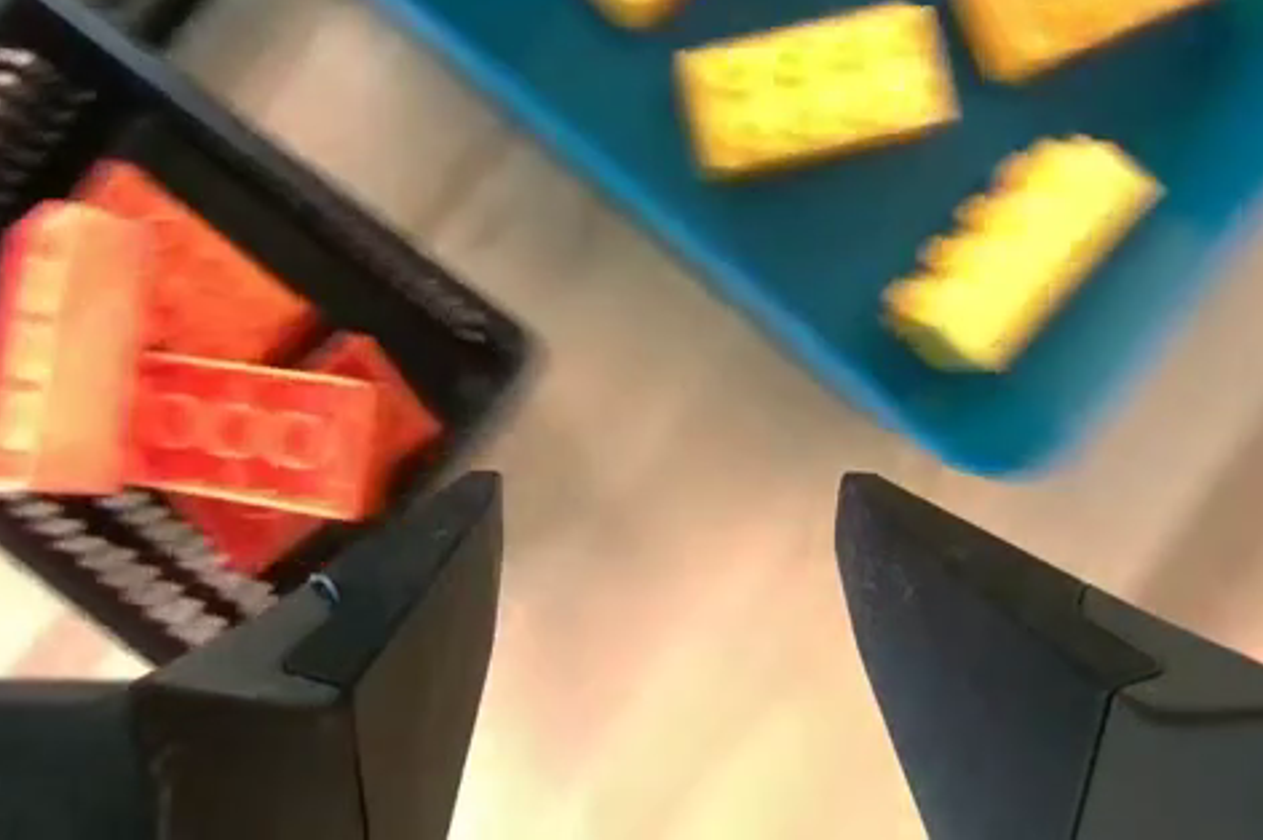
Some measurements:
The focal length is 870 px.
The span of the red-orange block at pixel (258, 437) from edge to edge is 3.1 cm.
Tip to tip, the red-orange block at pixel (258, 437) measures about 5.7 cm.
